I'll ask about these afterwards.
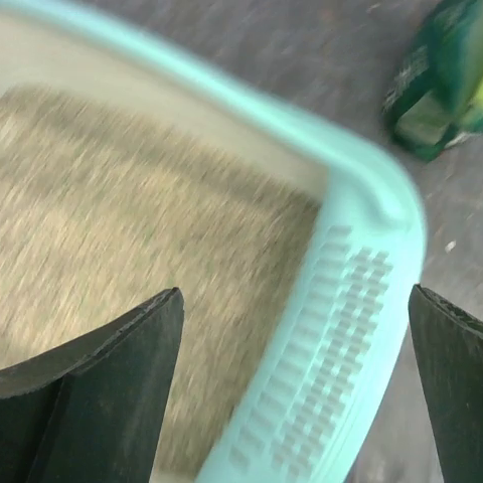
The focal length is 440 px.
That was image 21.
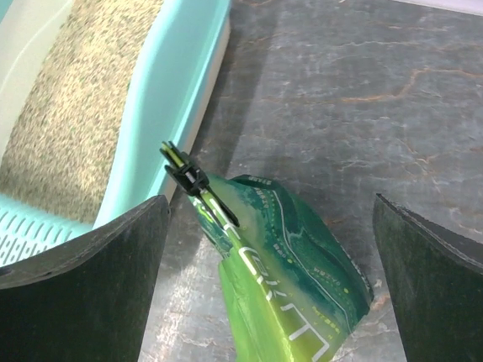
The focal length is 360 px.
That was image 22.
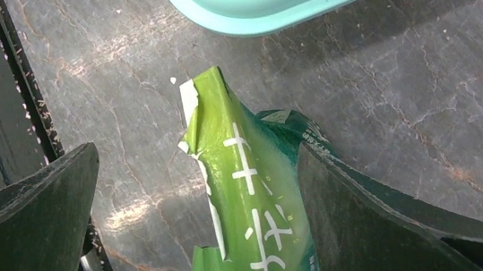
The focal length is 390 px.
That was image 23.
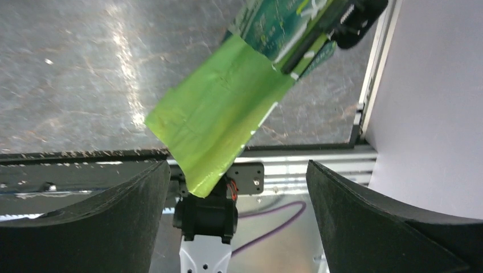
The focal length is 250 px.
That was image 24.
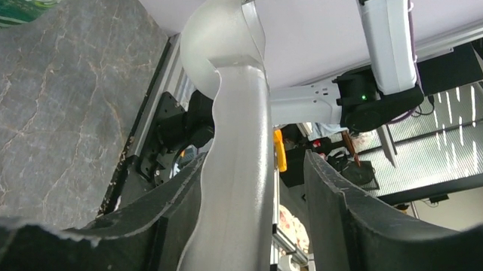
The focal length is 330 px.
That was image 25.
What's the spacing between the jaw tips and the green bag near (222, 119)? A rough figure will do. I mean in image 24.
I'd put it at 7 cm.

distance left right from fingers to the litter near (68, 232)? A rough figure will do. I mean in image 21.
Around 22 cm left.

